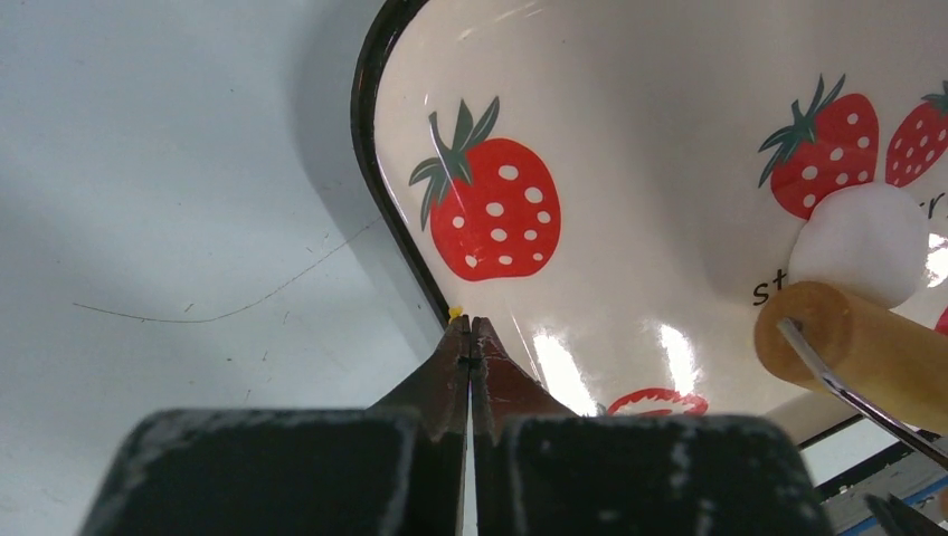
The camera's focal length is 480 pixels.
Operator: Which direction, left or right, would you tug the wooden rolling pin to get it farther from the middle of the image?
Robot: right
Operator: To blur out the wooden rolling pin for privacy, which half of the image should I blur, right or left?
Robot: right
